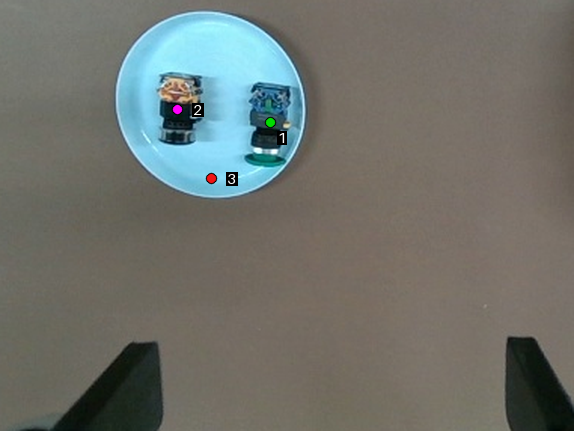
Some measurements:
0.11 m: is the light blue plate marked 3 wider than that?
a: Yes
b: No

a

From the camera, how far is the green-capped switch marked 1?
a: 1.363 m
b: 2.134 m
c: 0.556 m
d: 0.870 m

c

